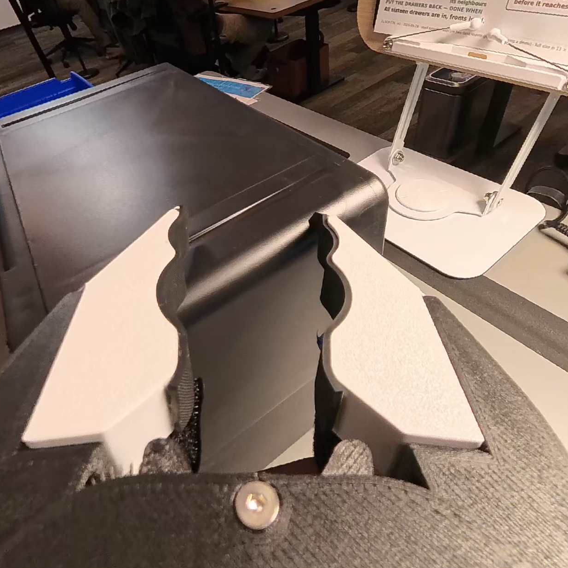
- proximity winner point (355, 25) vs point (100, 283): point (100, 283)
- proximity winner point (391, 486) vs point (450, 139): point (391, 486)
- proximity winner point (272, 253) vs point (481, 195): point (272, 253)
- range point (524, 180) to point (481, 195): 163.2 cm
